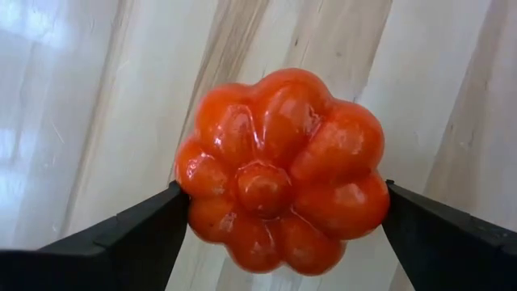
What's the left-right separation from the fingertips to the red ribbed tomato @ (x=282, y=169)? No need to be exact.
I'd say 3 millimetres to the left.

